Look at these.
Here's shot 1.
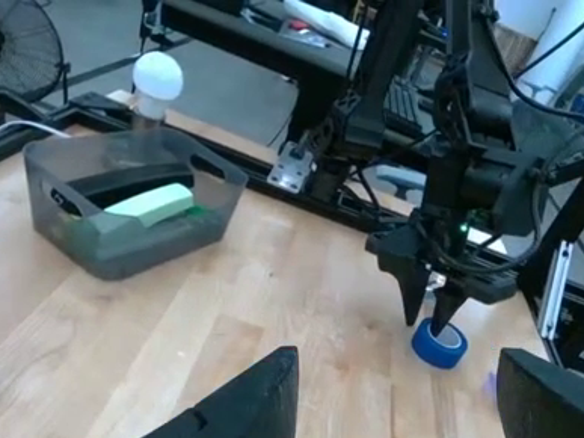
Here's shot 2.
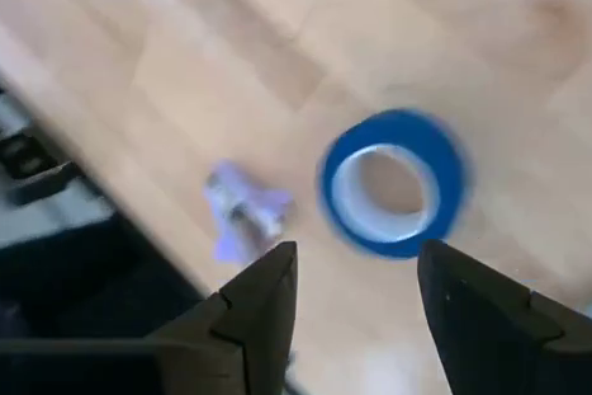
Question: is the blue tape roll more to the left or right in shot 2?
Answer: Right

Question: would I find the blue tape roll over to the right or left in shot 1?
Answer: Right

